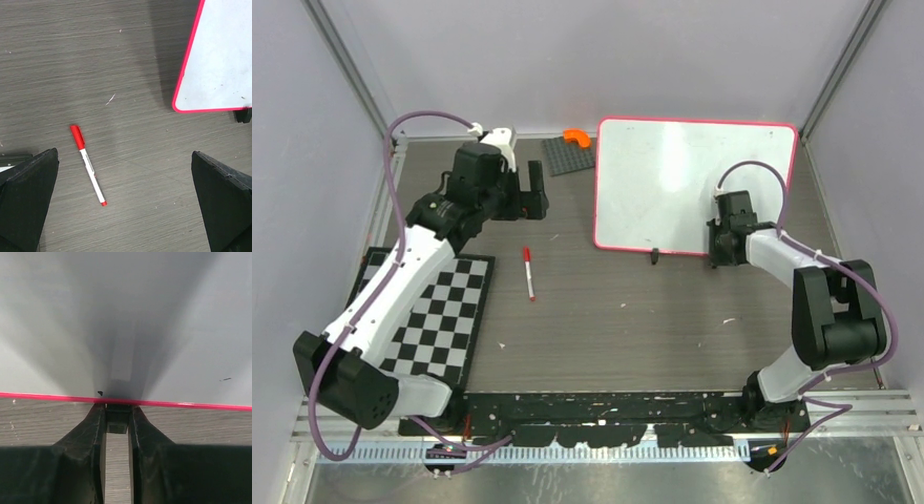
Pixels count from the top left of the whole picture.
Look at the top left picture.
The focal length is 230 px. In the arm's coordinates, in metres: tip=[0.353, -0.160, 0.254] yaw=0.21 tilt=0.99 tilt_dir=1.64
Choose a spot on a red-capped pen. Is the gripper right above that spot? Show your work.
Red-capped pen: pixel (87, 164)
Spot straight below the gripper: (96, 151)
Error right in the picture ≈ -0.014 m
Error up in the picture ≈ -0.021 m
Picture right, in the arm's axes = (cos(yaw), sin(yaw)) = (cos(0.21), sin(0.21)) = (0.978, 0.208)
Picture up, in the arm's axes = (-sin(yaw), cos(yaw)) = (-0.208, 0.978)
Move = error right × picture right + error up × picture up = -0.014 × (0.978, 0.208) + (-0.021) × (-0.208, 0.978) = (-0.009, -0.023) m
Goal = tip + move = (0.353, -0.160) + (-0.009, -0.023) = (0.344, -0.183) m
Distance to move = √((-0.009)² + (-0.023)²) = 0.025 m
Lined up (within 0.02 m)? 0.025 ≥ 0.02, so no
